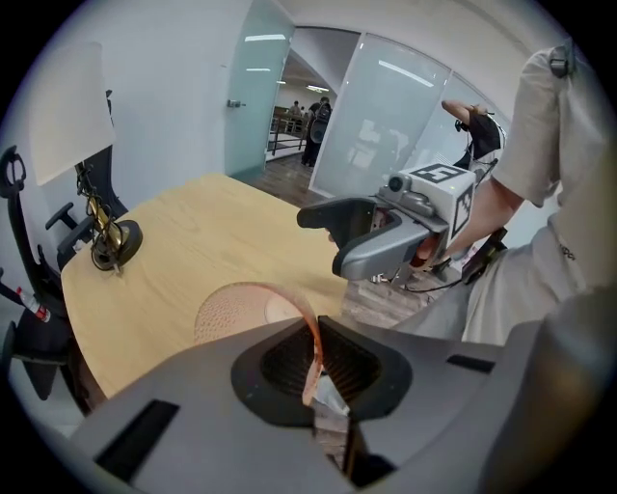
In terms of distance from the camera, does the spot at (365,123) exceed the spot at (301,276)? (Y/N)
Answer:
Y.
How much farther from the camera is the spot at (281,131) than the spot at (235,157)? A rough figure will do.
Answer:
Around 1.2 meters.
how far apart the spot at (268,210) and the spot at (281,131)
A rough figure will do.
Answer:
Around 3.5 meters.
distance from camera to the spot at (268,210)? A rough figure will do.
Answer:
Around 0.4 meters.
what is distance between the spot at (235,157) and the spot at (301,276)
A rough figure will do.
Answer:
Around 2.0 meters.
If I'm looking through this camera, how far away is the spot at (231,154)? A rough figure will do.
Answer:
Around 1.5 meters.
